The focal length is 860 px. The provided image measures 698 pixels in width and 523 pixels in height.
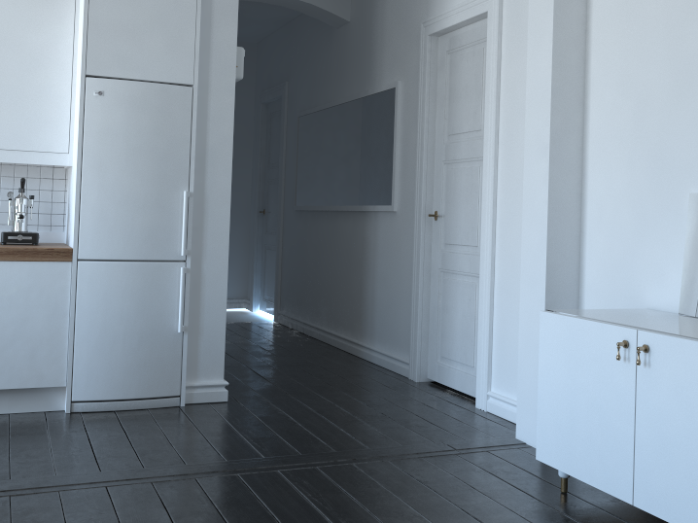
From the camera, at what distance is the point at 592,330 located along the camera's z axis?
10.5 ft

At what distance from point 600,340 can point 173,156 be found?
2.67m

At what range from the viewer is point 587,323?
3.24m

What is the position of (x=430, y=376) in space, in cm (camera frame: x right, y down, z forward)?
(55, 77, 581)

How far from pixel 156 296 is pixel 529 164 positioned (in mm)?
2162

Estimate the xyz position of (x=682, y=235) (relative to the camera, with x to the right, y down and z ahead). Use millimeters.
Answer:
(1402, -107, 3529)

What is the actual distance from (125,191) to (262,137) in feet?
16.5

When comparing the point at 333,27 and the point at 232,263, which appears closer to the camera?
the point at 333,27

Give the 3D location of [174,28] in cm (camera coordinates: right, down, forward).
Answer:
(-98, -131, 478)

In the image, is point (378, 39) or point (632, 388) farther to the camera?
point (378, 39)

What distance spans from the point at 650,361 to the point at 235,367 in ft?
12.4

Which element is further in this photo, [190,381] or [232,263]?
[232,263]

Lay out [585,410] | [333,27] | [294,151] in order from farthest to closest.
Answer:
1. [294,151]
2. [333,27]
3. [585,410]

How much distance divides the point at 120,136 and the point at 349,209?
265cm

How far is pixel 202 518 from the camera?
3.17m

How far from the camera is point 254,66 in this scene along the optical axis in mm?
9932

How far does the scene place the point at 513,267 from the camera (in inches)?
187

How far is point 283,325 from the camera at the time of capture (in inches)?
341

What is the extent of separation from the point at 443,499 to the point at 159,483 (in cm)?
114

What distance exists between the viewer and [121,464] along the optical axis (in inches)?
150

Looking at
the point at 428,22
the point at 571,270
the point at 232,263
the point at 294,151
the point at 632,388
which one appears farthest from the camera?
the point at 232,263

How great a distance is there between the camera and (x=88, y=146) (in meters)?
4.66

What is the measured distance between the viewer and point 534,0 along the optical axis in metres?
4.21
